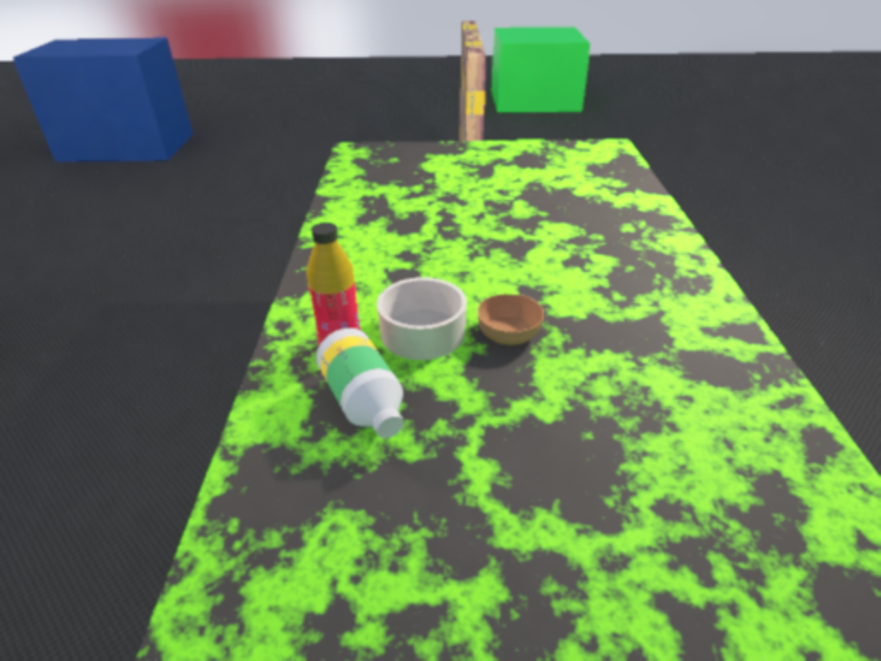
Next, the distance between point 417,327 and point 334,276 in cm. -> 12.0 cm.
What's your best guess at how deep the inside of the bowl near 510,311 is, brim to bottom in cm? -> 3.0 cm.
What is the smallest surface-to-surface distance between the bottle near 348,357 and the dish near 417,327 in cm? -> 3.4 cm.
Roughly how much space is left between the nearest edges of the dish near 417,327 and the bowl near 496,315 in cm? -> 1.5 cm.
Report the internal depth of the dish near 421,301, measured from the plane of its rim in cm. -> 5.0 cm.
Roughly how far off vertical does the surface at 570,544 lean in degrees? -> 90 deg.
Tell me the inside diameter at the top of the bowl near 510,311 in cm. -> 8.6 cm.
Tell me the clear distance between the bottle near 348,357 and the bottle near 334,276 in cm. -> 2.1 cm.
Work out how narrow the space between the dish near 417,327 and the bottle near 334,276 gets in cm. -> 2.6 cm.
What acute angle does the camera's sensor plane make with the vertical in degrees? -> 37 deg.
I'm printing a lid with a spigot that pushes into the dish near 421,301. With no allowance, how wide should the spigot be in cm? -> 10.7 cm.
